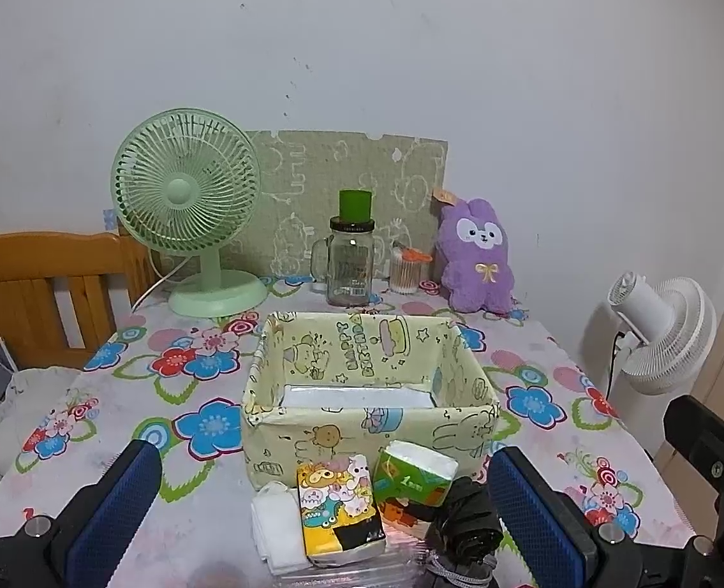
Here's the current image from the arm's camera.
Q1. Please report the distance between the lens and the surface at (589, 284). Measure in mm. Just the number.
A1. 849

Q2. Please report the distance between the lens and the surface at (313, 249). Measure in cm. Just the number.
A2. 76.4

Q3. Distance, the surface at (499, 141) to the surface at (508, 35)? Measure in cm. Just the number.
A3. 23.2

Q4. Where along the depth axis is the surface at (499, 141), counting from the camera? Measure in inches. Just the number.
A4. 27.9

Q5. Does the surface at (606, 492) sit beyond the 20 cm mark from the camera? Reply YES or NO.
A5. YES

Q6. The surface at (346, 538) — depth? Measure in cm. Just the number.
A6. 21.0

